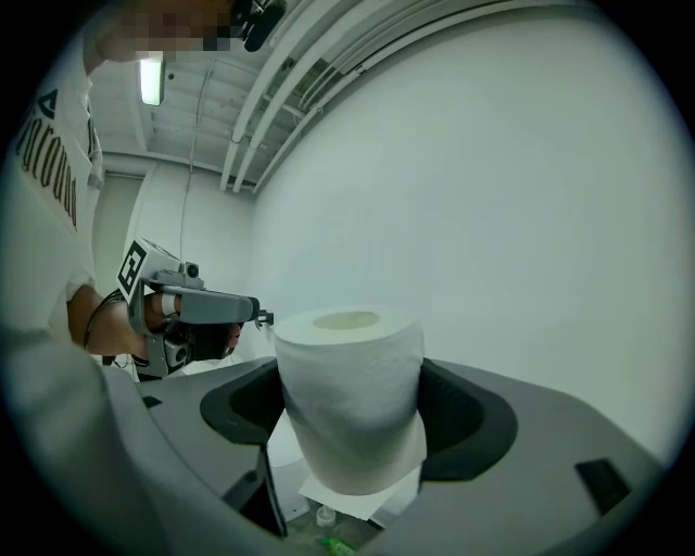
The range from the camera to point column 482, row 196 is 294 mm.
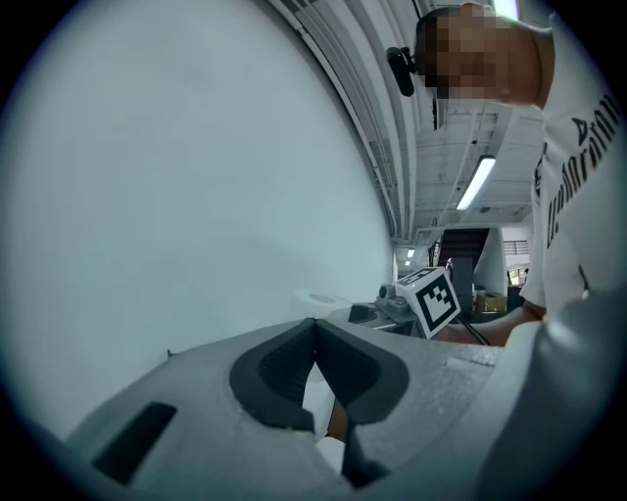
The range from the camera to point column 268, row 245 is 378 mm.
